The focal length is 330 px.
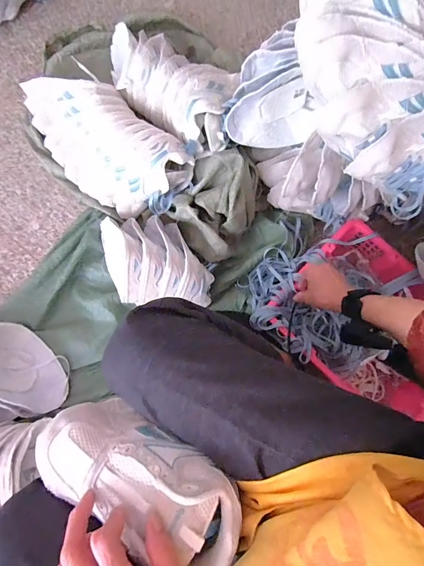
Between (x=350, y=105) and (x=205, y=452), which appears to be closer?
(x=205, y=452)

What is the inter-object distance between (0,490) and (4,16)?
119.0cm

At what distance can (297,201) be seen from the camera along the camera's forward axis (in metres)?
0.728

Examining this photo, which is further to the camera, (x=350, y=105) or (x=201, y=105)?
(x=201, y=105)

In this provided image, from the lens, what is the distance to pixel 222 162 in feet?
2.187

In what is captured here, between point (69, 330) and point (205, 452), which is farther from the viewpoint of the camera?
point (69, 330)

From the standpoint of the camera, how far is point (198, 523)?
30.4 cm

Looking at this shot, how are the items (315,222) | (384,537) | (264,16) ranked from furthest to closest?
1. (264,16)
2. (315,222)
3. (384,537)

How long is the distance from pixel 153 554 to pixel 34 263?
71.4 centimetres

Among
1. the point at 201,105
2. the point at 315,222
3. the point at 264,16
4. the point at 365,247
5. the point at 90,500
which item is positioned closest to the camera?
the point at 90,500

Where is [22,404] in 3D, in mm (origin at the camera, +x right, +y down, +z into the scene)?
(-401, 257, 693)

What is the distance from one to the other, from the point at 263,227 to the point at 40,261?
55.5 centimetres

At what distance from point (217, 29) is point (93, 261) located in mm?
775

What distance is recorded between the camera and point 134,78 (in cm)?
76.0

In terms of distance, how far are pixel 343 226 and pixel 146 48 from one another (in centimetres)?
60.3

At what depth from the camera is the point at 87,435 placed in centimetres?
34.2

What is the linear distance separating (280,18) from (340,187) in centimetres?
66.7

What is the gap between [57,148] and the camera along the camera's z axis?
79.5cm

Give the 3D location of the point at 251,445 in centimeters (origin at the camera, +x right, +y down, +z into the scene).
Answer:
(3.8, 15.6, 31.5)

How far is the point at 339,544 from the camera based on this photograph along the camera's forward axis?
0.712 feet

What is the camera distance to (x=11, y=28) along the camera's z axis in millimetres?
956

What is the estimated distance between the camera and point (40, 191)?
0.846 metres

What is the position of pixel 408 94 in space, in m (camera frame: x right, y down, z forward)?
(0.271, -0.259, 0.451)
